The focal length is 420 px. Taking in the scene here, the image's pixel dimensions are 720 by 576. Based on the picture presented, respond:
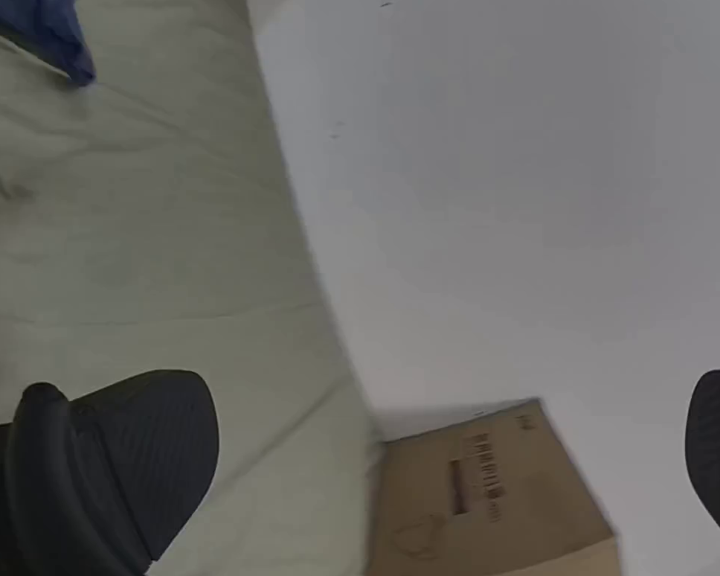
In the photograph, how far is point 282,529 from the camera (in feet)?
1.721

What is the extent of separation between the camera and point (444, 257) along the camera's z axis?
112.3cm

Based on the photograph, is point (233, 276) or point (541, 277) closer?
point (233, 276)

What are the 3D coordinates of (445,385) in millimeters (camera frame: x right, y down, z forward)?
(239, 292, 1218)

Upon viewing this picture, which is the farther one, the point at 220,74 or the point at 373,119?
the point at 373,119

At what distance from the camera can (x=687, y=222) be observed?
0.945 meters

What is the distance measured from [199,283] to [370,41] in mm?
855

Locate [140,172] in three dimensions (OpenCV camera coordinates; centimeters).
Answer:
(-25.3, -11.4, 43.5)

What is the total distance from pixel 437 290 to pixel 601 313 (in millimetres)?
475

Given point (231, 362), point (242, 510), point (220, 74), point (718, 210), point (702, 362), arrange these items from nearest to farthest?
1. point (242, 510)
2. point (231, 362)
3. point (220, 74)
4. point (718, 210)
5. point (702, 362)

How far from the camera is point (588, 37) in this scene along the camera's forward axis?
88.5 cm

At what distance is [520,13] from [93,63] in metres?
1.047

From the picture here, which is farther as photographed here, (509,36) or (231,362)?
(509,36)

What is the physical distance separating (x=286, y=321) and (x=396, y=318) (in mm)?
498

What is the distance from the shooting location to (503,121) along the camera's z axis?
39.36 inches

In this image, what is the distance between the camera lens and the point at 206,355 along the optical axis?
498 mm

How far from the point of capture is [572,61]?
0.915 m

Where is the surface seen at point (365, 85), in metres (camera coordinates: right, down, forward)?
(0.002, -0.537, 1.049)

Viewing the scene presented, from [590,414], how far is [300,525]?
972 mm

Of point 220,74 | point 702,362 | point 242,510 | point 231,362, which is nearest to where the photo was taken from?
point 242,510

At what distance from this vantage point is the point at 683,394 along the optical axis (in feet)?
3.491

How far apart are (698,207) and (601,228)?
1.048ft

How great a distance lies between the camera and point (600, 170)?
0.974 metres
